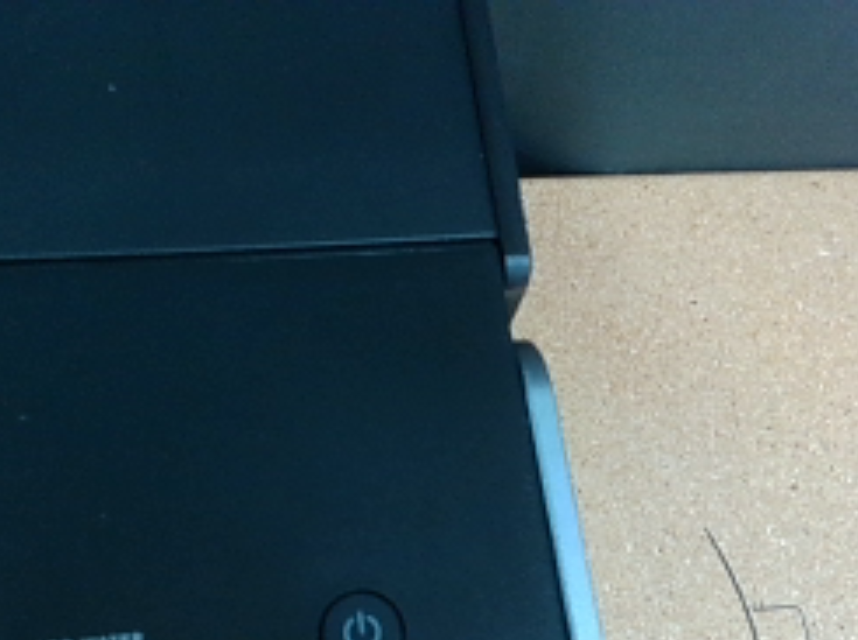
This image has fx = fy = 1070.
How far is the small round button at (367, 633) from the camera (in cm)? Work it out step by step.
Real size ~ 1.1 cm
Edges: (323, 633), (400, 633)
Size in pixels = 400 - 323 = 77 px
Depth = focal length * real size / size in pixels = 1070 * 1.1 / 77 = 15.3 cm
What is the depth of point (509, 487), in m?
0.167
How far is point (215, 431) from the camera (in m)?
0.166
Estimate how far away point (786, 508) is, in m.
0.501
